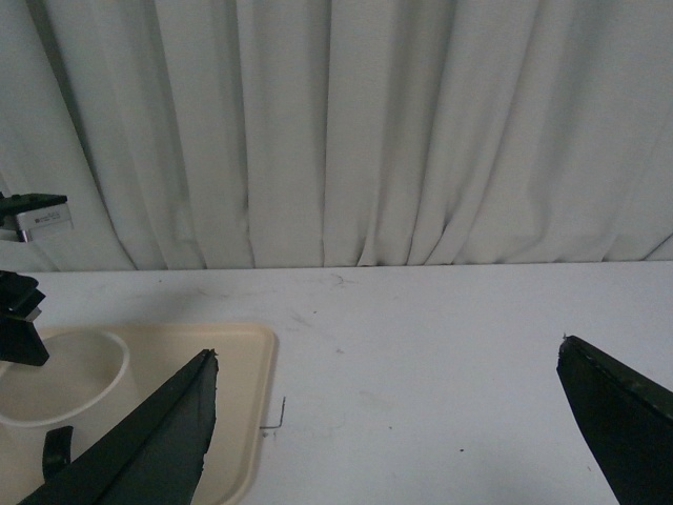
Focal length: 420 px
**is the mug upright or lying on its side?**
upright

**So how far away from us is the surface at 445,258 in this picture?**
61.9 centimetres

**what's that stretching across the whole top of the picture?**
it's a pale grey curtain hanging in folds.

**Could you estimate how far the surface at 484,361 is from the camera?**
46.3 centimetres

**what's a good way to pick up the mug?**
grip it by the handle or rim and keep it level

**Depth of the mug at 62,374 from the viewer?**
36.2 centimetres

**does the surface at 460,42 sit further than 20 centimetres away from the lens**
yes

